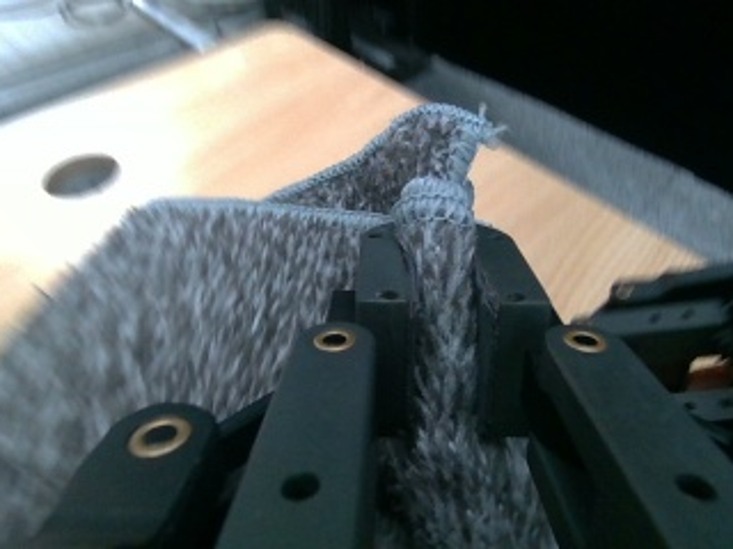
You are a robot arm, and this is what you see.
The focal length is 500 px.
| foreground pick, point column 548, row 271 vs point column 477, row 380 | point column 477, row 380 |
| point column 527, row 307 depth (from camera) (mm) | 82 |
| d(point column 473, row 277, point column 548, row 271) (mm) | 243 |
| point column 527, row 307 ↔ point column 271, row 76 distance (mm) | 429 |
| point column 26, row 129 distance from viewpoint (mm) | 391 |
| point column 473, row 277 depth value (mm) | 97 |
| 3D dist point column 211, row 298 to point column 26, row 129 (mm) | 360 |
